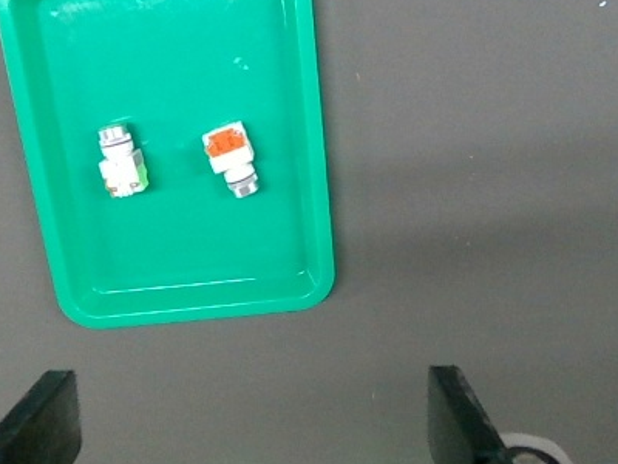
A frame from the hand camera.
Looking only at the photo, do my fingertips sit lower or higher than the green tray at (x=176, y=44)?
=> lower
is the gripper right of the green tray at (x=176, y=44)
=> yes
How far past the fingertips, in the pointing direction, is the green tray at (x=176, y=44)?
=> about 0.381 meters
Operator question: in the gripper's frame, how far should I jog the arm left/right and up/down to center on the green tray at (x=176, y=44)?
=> left: 0.094 meters; up: 0.151 meters
